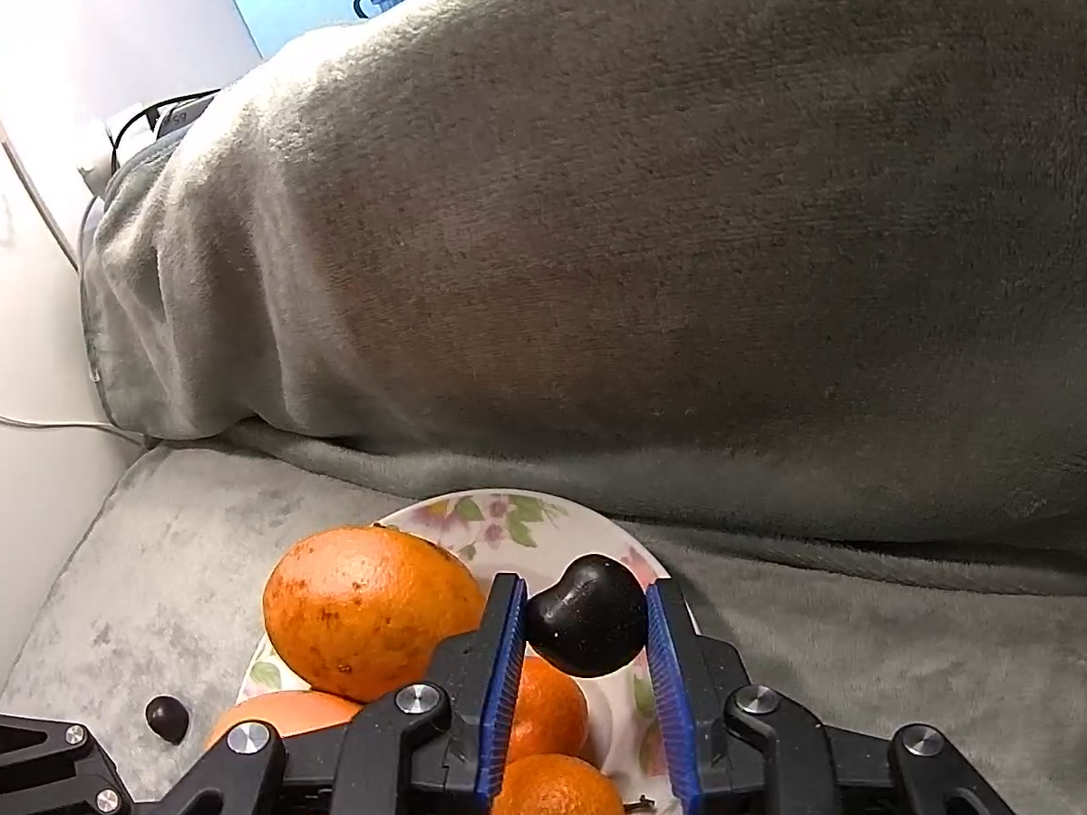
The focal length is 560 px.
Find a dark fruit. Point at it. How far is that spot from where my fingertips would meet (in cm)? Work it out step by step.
Where the fingertips would meet: pixel (584, 606), depth ≈ 12.9 cm
Dark fruit: pixel (587, 622), depth ≈ 11.3 cm
Ahead = object depth - fingertip depth = 11.3 - 12.9 = -1.6 cm
Right of the fingertips ≈ 0.0 cm
Down from the fingertips ≈ -0.1 cm
Distance = √(ahead² + right² + down²) = √((-1.6)² + 0.0² + (-0.1)²) = 1.6 cm
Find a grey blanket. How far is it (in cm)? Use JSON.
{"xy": [849, 212], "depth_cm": 9.7}
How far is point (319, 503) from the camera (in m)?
0.291
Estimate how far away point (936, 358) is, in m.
0.112
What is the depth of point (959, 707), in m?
0.126
